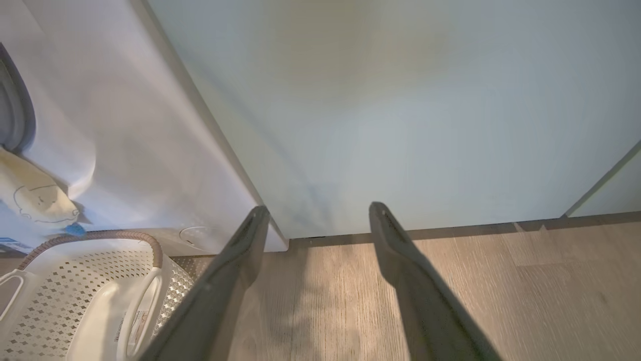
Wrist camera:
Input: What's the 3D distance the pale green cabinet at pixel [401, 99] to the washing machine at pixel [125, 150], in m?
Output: My estimate is 0.265 meters.
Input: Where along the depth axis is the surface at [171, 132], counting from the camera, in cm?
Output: I'd say 21.9 centimeters.
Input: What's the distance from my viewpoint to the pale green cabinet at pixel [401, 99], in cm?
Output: Roughly 19.4 centimeters.
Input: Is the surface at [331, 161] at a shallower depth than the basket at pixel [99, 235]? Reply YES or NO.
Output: YES.
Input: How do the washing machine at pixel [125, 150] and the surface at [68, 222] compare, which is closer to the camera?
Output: the washing machine at pixel [125, 150]
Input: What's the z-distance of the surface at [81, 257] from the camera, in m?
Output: About 0.420 meters from the camera.
